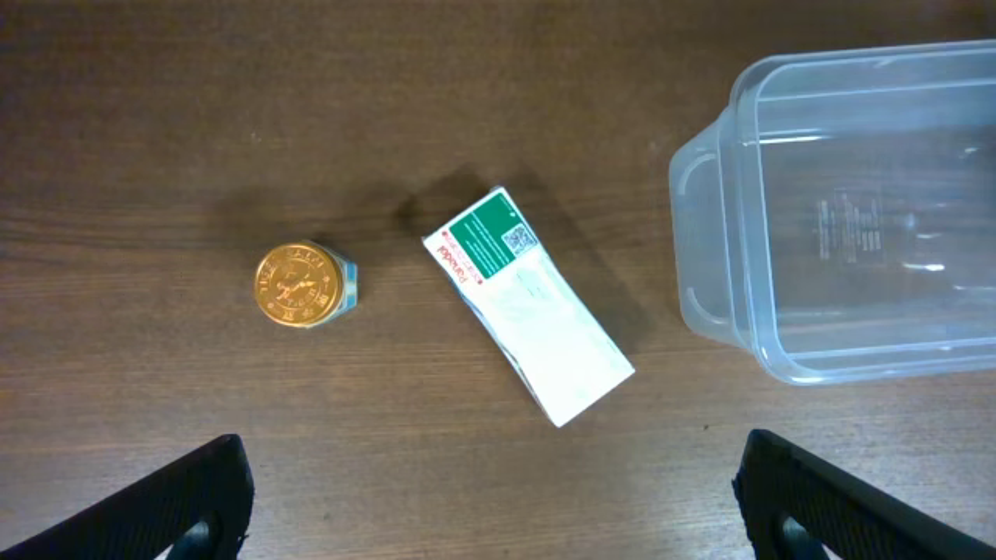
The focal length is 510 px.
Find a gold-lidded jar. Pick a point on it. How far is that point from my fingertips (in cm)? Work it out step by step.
Where the fingertips would meet: at (495, 460), depth ≈ 9.5 cm
Gold-lidded jar: at (305, 277), depth ≈ 23.3 cm
Ahead = object depth - fingertip depth = 23.3 - 9.5 = 13.8 cm
Right of the fingertips ≈ -8.9 cm
Down from the fingertips ≈ -3.5 cm
Straight-line distance = √(ahead² + right² + down²) = √(13.8² + (-8.9)² + (-3.5)²) = 16.8 cm
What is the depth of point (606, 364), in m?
0.265
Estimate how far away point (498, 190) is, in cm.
26.8
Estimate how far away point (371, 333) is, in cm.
28.7
